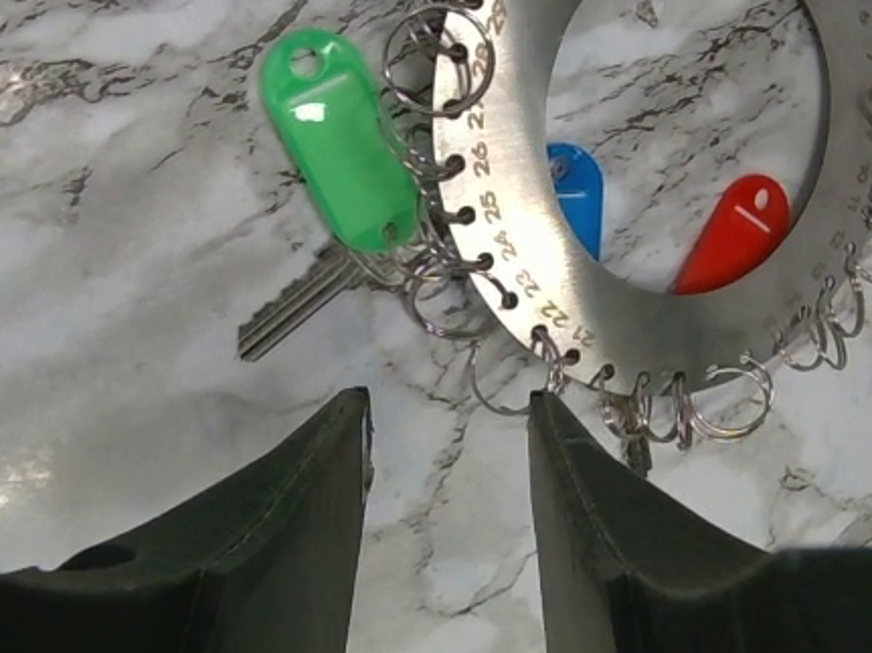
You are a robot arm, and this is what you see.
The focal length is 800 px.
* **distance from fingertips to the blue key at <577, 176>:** 6.9 cm
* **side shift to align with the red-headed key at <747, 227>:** 7.8 cm right
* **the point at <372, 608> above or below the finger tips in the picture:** below
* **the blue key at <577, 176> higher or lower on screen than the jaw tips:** higher
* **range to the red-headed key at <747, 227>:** 21.3 cm
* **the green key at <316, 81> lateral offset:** 2.7 cm left
